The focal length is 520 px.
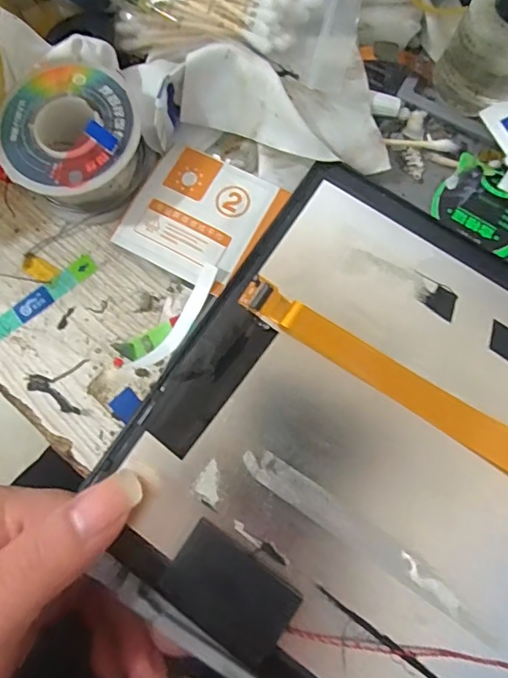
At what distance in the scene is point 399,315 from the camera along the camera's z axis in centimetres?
18.3

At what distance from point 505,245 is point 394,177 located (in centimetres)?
5.0

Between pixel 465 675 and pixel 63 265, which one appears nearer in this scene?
pixel 465 675

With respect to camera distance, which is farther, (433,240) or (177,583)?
(433,240)

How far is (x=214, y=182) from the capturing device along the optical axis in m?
0.202

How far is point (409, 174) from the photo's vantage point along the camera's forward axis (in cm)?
20.4

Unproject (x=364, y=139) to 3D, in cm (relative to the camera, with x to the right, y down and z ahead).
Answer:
(4.3, -7.7, 19.5)

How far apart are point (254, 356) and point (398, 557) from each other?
0.079m

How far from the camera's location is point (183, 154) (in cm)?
20.8

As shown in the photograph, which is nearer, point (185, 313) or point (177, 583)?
point (177, 583)

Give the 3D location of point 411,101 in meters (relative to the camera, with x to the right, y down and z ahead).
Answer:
(0.066, -0.099, 0.207)

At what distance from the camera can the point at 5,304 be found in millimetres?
205

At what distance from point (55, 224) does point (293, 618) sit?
0.552 feet

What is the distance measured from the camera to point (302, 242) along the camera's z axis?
0.187 m

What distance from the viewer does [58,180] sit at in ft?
0.590

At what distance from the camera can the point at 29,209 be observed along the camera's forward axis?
0.689ft

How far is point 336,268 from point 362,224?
0.020 meters

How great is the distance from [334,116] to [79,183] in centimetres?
10.0

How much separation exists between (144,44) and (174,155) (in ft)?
0.161

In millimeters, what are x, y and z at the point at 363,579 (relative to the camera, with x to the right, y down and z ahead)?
(35, 76, 173)

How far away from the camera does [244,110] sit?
194 millimetres
